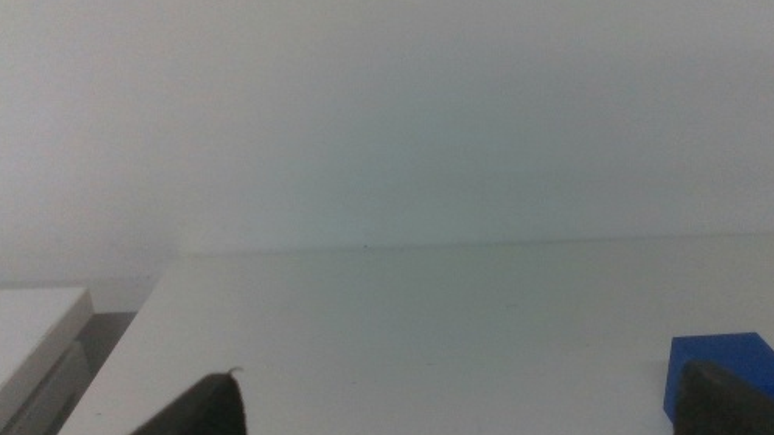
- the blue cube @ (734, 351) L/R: right
